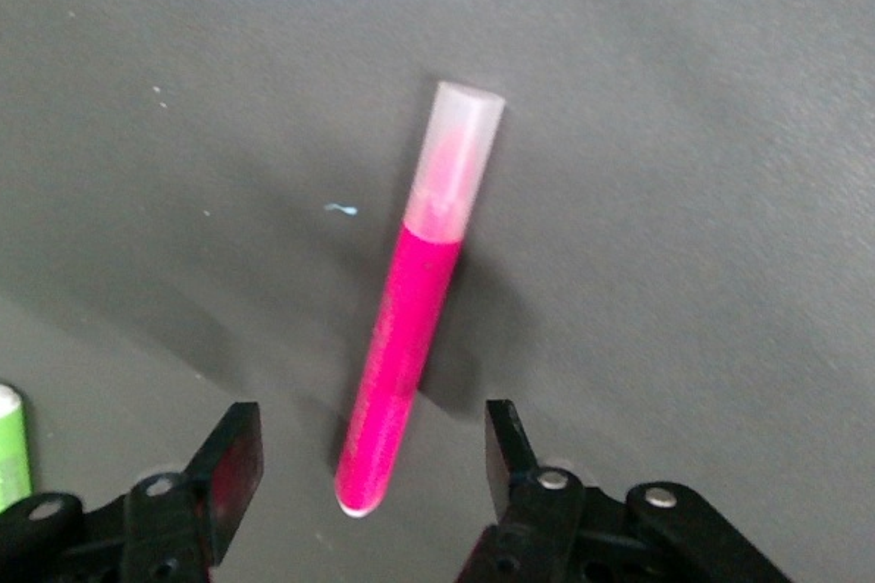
Prompt: How far is the pink marker @ (x=466, y=116) displaced sideways from the gripper fingers in centimeters?
Response: right 2.3

Prompt: Identify whether the end effector should move up or down in the wrist image to point at the pink marker @ (x=466, y=116).
Response: up

